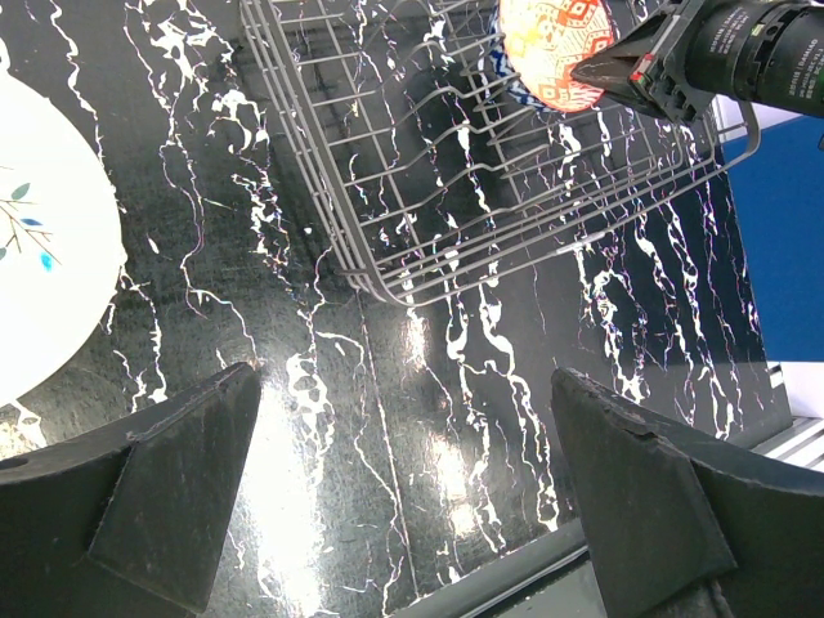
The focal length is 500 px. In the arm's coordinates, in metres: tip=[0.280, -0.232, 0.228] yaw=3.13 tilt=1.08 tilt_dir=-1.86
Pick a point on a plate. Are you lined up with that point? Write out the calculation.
Plate: at (61, 247)
Where the gripper would land if it went straight down: (262, 380)
Offset right in the image ≈ -0.121 m
Offset up in the image ≈ 0.074 m
Image right, in the arm's axes = (cos(yaw), sin(yaw)) = (cos(3.13), sin(3.13)) = (-1.000, 0.012)
Image up, in the arm's axes = (-sin(yaw), cos(yaw)) = (-0.012, -1.000)
Move = offset right × image right + offset up × image up = -0.121 × (-1.000, 0.012) + 0.074 × (-0.012, -1.000) = (0.120, -0.075) m
Target = tip + move = (0.280, -0.232) + (0.120, -0.075) = (0.400, -0.307) m
Length of the move = √(0.120² + (-0.075)²) = 0.142 m
Lined up (within 0.02 m)? 0.142 ≥ 0.02, so no
